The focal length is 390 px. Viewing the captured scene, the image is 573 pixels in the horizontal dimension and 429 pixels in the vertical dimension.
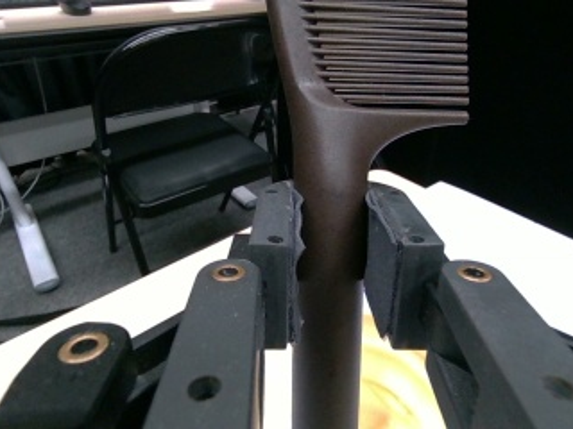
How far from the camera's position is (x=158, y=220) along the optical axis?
5.026 feet

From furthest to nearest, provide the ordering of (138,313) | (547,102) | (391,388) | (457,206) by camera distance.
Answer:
1. (547,102)
2. (457,206)
3. (138,313)
4. (391,388)

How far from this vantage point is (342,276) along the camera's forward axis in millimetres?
102

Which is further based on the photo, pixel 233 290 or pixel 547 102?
pixel 547 102

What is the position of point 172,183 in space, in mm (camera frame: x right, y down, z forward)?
(-271, -75, 942)

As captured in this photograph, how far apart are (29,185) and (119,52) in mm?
1261

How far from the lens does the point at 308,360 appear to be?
0.349ft

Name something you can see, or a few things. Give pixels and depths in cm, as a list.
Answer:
- brown comb (344, 179): 9.7 cm

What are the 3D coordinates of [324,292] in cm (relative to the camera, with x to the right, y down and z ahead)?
(1.0, 2.0, 10.2)

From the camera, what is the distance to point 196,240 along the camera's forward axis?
1444 mm

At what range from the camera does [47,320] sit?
1.149 metres

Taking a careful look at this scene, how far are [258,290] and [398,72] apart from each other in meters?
0.066

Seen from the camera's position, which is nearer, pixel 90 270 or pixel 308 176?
pixel 308 176

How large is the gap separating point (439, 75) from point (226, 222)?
4.798ft

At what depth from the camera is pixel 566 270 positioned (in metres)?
0.371

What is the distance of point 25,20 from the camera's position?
35.10 inches

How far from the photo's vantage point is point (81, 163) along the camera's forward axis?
6.125ft

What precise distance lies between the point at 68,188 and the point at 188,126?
86.7cm
